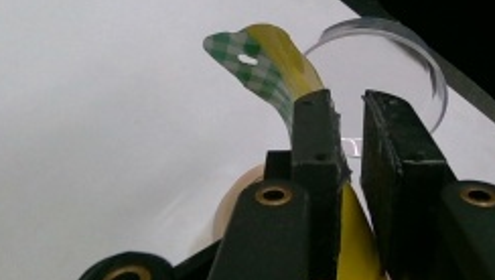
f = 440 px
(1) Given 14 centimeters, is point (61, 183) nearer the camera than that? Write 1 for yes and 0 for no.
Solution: 0
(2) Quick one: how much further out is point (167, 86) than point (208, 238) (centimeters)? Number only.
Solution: 5.0
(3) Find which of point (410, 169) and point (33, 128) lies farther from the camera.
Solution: point (33, 128)
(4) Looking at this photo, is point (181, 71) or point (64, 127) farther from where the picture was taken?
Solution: point (181, 71)
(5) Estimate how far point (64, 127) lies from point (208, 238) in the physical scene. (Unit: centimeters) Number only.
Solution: 12.4
